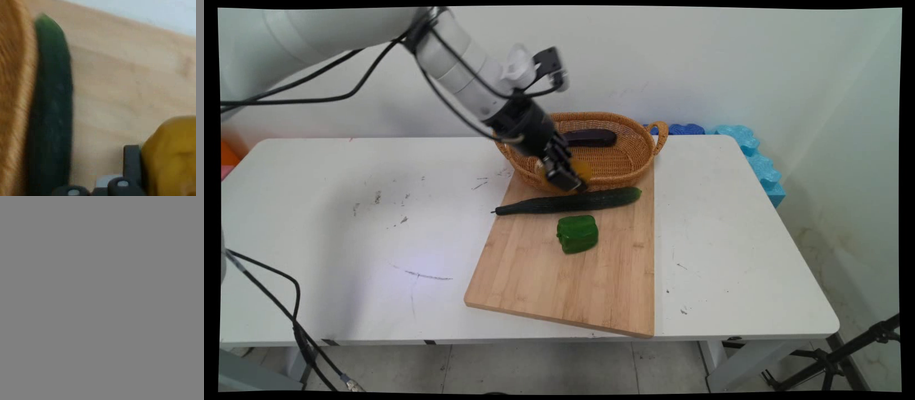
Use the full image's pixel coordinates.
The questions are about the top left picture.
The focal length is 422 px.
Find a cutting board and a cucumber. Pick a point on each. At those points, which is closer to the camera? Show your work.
Cutting board: at (176, 83), depth ≈ 38.5 cm
Cucumber: at (50, 133), depth ≈ 33.3 cm
Compare the depths: 33.3 < 38.5
Closer: cucumber
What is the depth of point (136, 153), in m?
0.181
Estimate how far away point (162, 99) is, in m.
0.380
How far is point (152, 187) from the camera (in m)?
0.161
